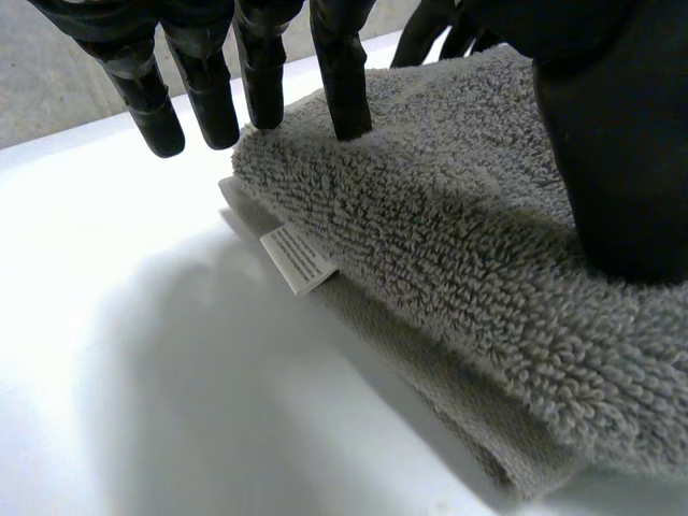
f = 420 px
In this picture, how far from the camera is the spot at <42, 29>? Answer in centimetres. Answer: 53 centimetres
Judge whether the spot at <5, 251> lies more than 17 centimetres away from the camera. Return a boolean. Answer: true
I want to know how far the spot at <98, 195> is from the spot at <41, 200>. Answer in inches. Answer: 2 inches
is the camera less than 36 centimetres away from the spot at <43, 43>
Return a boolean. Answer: false
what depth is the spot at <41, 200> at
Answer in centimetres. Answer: 41 centimetres
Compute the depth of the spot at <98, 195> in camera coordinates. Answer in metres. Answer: 0.41 metres
